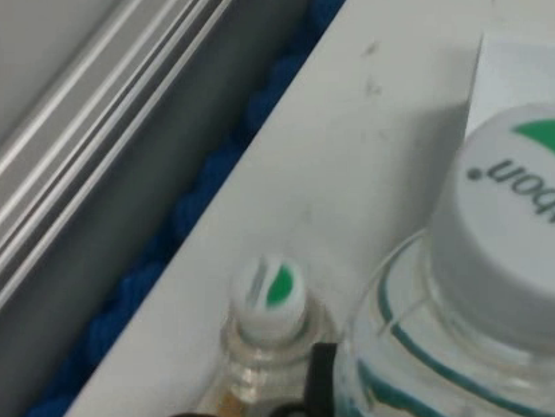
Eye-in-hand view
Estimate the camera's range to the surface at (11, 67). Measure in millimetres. 639 mm.
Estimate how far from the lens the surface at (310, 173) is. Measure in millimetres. 580 mm.
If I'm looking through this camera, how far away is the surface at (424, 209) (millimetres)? 558 mm.
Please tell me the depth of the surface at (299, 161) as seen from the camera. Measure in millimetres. 586 mm.
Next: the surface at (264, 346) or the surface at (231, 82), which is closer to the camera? The surface at (264, 346).
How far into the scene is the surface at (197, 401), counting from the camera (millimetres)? 502 mm.
